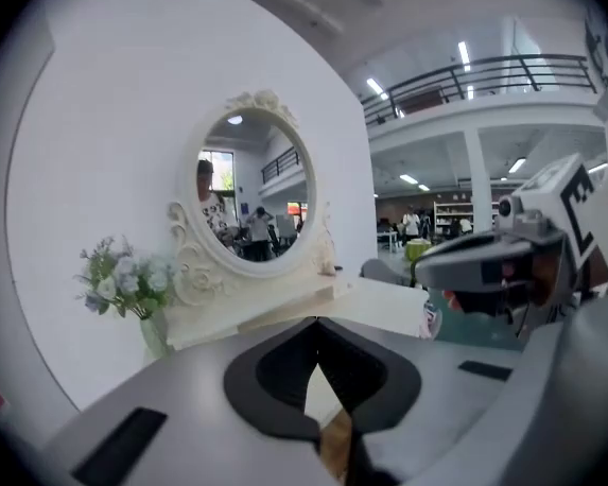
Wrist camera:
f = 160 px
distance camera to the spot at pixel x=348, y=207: 866 mm
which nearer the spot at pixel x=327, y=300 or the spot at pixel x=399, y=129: the spot at pixel x=327, y=300
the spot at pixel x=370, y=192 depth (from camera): 1074 mm
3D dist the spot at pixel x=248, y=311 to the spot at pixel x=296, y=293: 174 mm
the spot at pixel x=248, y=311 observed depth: 436 mm
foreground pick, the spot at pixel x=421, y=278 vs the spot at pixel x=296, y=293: the spot at pixel x=421, y=278
